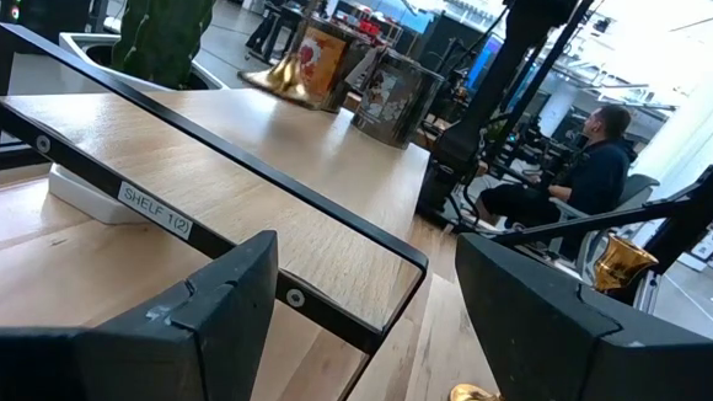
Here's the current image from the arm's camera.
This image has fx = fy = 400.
Operator: Lining up with the gold holder located at (285, 87) — what's the left/right and up/down move for the gripper?
Robot: 2.6 in left and 0.3 in up
Operator: What is the Euclidean distance from the gripper fingertips to the white label located at (138, 201)?
Robot: 4.4 in
Operator: Please estimate how far the gold holder located at (285, 87) lies ahead of the gripper tips along its pointing axis.
Robot: 14.7 in
